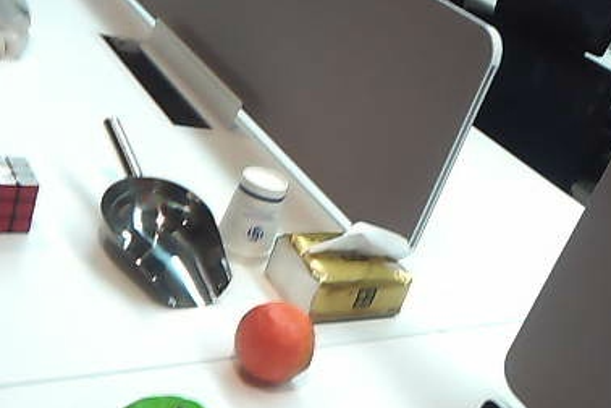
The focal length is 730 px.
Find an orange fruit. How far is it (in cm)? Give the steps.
Location: (277, 331)
Edge pixels: (273, 301), (273, 384)
Size in pixels = 384 - 301 = 83 px
Actual size ≈ 7.4 cm
Depth = focal length * actual size / size in pixels = 730 * 7.4 / 83 = 65.1 cm
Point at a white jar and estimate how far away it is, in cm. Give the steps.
Location: (248, 222)
Edge pixels: (240, 254), (269, 168)
Size in pixels = sqrt((269 - 240)^2 + (254 - 168)^2) = 91 px
Actual size ≈ 10.5 cm
Depth = focal length * actual size / size in pixels = 730 * 10.5 / 91 = 84.2 cm
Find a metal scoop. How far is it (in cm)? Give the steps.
Location: (162, 233)
Edge pixels: (114, 256), (183, 187)
Size in pixels = sqrt((183 - 114)^2 + (256 - 187)^2) = 98 px
Actual size ≈ 10.6 cm
Depth = focal length * actual size / size in pixels = 730 * 10.6 / 98 = 79.0 cm
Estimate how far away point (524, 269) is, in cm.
116.8
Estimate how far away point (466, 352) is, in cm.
87.7
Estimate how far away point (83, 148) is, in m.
0.952
